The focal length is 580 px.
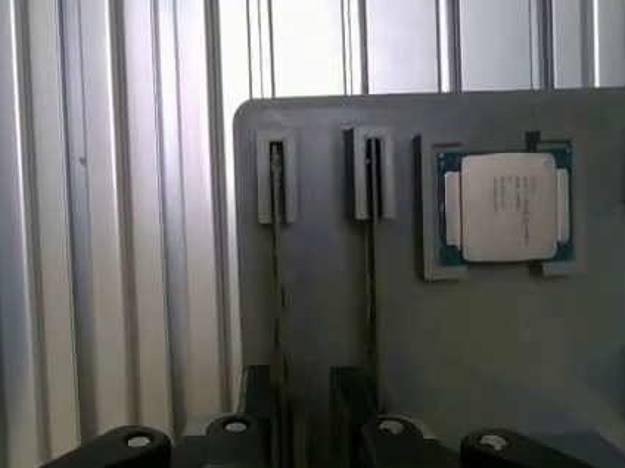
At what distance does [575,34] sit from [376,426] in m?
0.211

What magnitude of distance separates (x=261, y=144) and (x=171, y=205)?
0.180 ft

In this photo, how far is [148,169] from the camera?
24.1 centimetres

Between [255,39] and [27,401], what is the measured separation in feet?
0.602

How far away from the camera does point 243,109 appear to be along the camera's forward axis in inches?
9.25

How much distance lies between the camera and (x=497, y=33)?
24.9cm

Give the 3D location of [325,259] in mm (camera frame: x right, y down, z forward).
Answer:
(5, 10, 241)

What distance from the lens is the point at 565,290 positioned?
0.252 metres

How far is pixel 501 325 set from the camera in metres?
0.250

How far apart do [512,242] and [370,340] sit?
0.224ft

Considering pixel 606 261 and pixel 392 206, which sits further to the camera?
pixel 606 261

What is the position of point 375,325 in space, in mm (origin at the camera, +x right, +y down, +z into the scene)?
(25, 37, 238)

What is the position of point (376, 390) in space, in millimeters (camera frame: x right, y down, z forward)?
(26, 64, 244)

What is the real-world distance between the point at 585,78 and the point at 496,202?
7.5 centimetres

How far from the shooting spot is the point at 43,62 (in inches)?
9.15

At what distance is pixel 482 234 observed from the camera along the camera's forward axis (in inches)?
9.16

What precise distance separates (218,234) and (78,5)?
0.114 meters

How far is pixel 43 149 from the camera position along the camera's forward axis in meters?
0.235

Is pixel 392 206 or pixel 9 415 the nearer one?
pixel 392 206

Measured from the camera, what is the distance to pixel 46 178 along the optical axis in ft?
0.776
